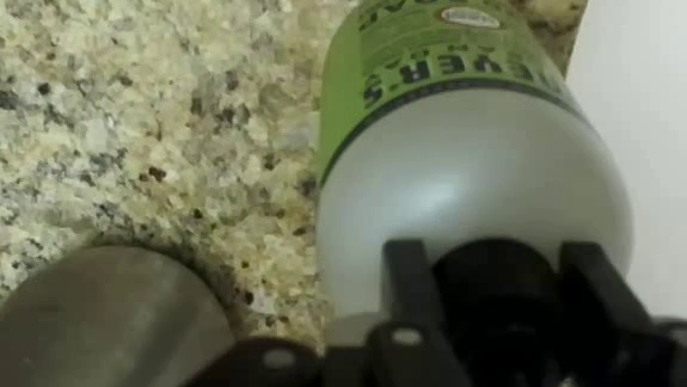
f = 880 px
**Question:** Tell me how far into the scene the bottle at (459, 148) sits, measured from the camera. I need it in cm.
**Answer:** It's 16.8 cm away.

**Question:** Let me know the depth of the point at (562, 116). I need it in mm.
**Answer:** 177 mm.

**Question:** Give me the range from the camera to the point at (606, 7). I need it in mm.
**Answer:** It's 281 mm away.

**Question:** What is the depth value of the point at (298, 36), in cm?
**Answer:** The point at (298, 36) sits about 29.6 cm away.

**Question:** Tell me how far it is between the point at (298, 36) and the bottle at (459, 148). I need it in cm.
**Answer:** Roughly 14.1 cm.

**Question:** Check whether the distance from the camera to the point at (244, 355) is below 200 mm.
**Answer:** Yes.

